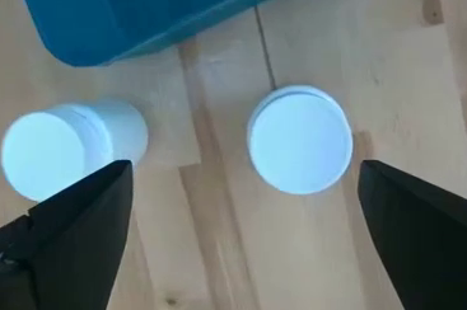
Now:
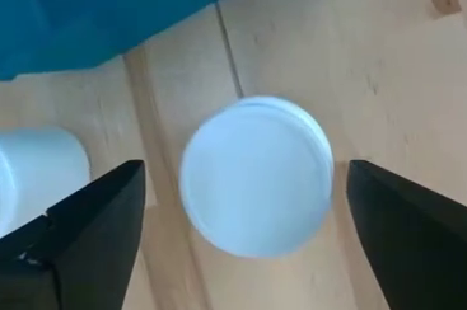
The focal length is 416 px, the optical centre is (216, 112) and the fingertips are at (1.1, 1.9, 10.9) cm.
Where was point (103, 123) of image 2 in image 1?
[159, 98]
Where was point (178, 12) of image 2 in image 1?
[230, 14]
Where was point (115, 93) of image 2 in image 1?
[169, 74]
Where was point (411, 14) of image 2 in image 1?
[405, 23]
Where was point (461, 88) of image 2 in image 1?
[439, 81]
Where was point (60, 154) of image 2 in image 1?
[129, 122]
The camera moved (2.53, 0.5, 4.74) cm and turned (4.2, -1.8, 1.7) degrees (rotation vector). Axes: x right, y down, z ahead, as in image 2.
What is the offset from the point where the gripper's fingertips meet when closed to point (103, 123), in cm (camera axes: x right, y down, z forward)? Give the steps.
In image 1: (159, 98)
Lens distortion: small
With the camera's turn undone = (159, 98) rotated by (-4.2, 1.8, -1.7) degrees = (172, 130)
Shift in x = 172 - 103 = 69 px
Pixels from centre = 172 - 216 = -44 px
Depth = (focal length * move right - pixels from centre * move ahead) / shift = (416 * 2.53 - (-44) * 4.74) / 69 = (1052.48 - (-208.56)) / 69 = 1261.04 / 69 = 18.3 cm
Right of the camera = (x - centre x) * depth / focal length = (103 - 216) * 18.3 / 416 = -5.0 cm
Down from the camera = (y - centre y) * depth / focal length = (123 - 112) * 18.3 / 416 = 0.5 cm
From the fingertips = (right, down, depth) - fingertips = (-5.0, 0.5, 18.3) - (1.1, 1.9, 10.9) = (-6.1, -1.4, 7.4) cm
If I closed now, would that point be between the fingertips? no
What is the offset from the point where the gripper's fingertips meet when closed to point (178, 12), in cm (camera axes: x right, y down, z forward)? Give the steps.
In image 1: (230, 14)
Lens distortion: small
With the camera's turn undone = (230, 14) rotated by (-4.2, 1.8, -1.7) degrees = (240, 45)
Shift in x = 240 - 178 = 62 px
Pixels from centre = 240 - 216 = 24 px
Depth = (focal length * move right - pixels from centre * move ahead) / shift = (416 * 2.53 - 24 * 4.74) / 62 = (1052.48 - 113.76) / 62 = 938.72 / 62 = 15.1 cm
Right of the camera = (x - centre x) * depth / focal length = (178 - 216) * 15.1 / 416 = -1.4 cm
Down from the camera = (y - centre y) * depth / focal length = (12 - 112) * 15.1 / 416 = -3.6 cm
From the fingertips = (right, down, depth) - fingertips = (-1.4, -3.6, 15.1) - (1.1, 1.9, 10.9) = (-2.5, -5.5, 4.2) cm
If I closed now, would that point be between the fingertips? no
